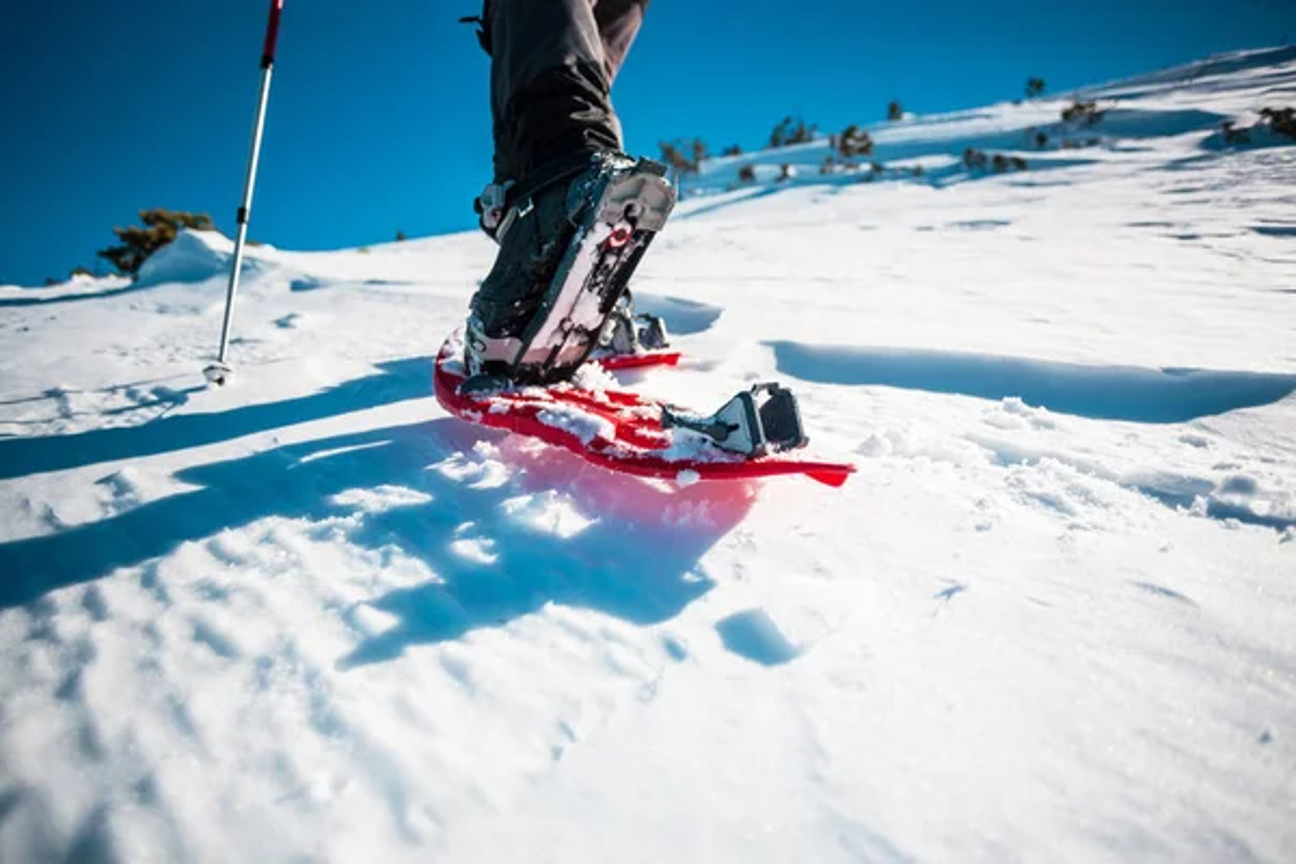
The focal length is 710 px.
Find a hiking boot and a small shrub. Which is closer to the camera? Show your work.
Hiking boot: pixel (562, 264), depth ≈ 80.7 cm
Small shrub: pixel (150, 238), depth ≈ 489.2 cm
Comparison: 80.7 < 489.2
Closer: hiking boot
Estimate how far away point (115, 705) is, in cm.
47.4
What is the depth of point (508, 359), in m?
0.893
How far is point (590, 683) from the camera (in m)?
0.493
